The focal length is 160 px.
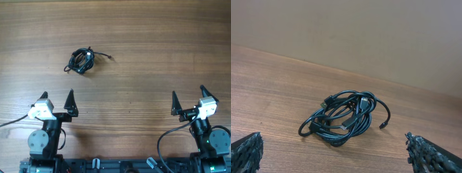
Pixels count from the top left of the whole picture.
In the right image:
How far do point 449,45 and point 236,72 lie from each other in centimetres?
74.8

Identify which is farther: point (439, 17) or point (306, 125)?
point (439, 17)

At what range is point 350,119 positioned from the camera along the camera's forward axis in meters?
0.289

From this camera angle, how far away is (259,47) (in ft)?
1.836

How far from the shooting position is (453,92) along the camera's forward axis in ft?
2.485

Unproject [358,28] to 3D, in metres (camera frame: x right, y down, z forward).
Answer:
(0.043, -0.210, 0.563)

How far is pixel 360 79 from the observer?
612 millimetres

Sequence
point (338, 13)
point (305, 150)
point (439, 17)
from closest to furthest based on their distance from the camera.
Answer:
point (305, 150), point (338, 13), point (439, 17)

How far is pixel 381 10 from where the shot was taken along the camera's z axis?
542 millimetres

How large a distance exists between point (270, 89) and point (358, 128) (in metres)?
0.241

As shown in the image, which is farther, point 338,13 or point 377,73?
point 377,73

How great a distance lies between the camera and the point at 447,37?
61.5 cm

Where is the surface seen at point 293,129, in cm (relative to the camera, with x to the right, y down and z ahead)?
(-10.5, 8.5, 30.4)

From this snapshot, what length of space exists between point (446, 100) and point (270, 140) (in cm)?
70.9

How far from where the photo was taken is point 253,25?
1.698 feet

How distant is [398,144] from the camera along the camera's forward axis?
0.365 metres

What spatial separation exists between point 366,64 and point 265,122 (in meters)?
0.449

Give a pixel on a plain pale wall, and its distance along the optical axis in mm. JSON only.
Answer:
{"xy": [378, 39], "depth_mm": 591}
